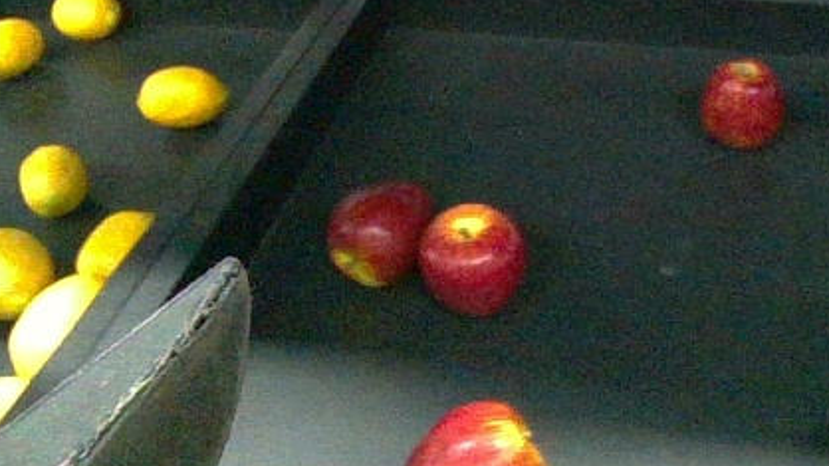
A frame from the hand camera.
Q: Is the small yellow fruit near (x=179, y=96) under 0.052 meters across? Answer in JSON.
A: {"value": false}
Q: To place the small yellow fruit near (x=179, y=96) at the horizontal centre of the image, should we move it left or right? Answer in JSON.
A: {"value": "right"}
